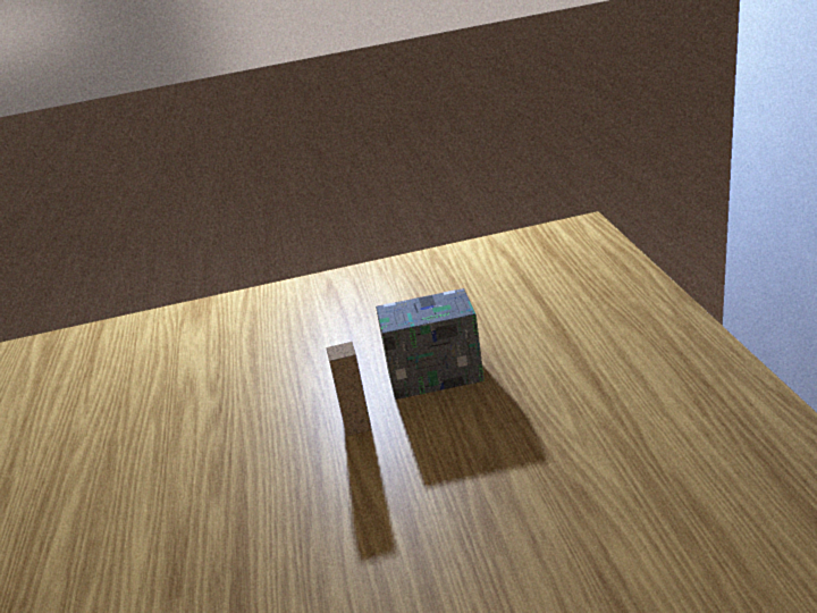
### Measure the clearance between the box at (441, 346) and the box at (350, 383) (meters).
0.028

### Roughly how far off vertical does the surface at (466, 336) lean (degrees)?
0

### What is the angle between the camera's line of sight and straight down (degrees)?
61

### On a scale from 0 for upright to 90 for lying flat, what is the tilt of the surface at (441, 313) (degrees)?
90

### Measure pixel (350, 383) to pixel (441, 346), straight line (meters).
0.088

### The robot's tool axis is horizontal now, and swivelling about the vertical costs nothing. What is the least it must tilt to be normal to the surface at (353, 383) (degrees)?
0

